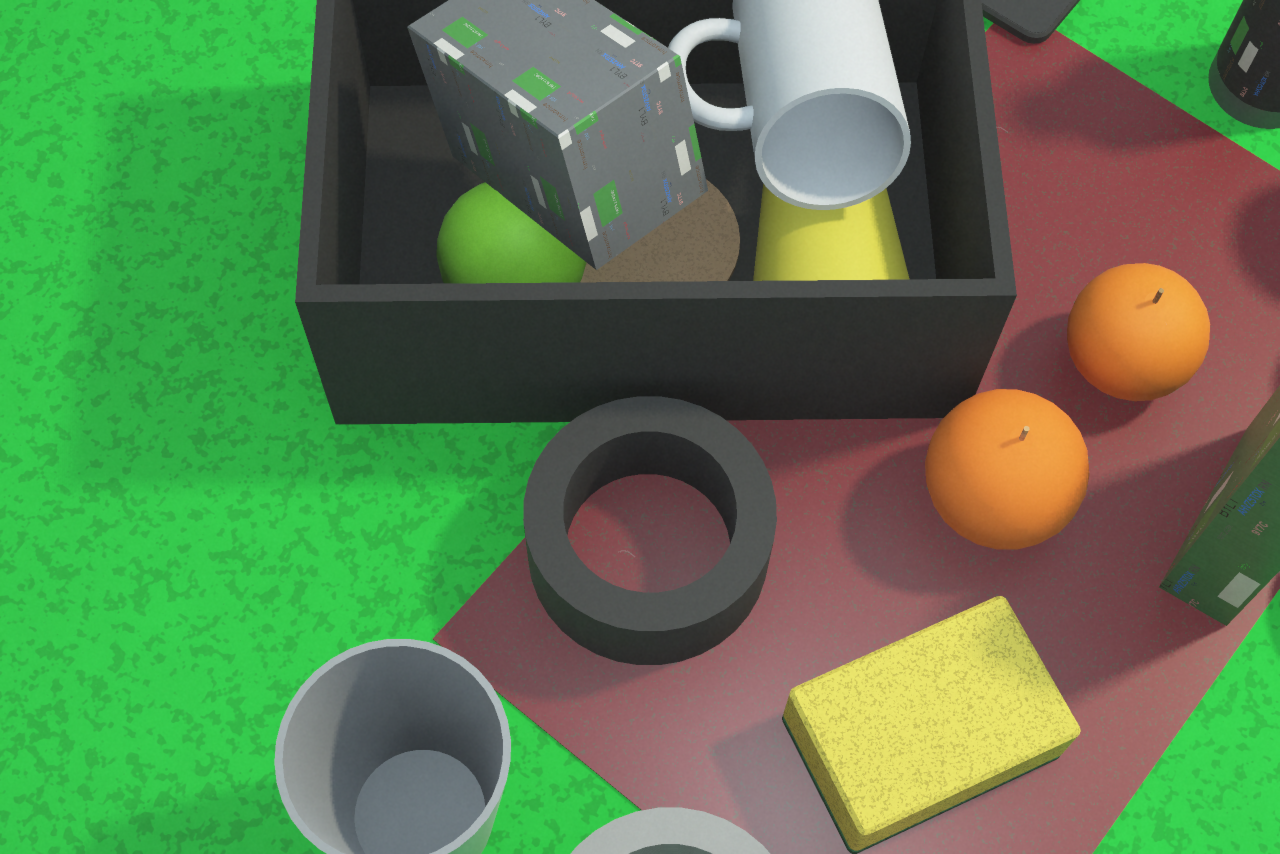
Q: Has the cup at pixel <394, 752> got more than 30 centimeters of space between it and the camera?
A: yes
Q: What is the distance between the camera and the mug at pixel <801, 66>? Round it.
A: approx. 77 centimeters
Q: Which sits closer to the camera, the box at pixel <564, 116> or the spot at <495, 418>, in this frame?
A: the box at pixel <564, 116>
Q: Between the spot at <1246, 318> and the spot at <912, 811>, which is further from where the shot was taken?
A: the spot at <1246, 318>
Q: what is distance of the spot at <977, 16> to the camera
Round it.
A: approx. 81 centimeters
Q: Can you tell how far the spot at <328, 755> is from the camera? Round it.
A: approx. 73 centimeters
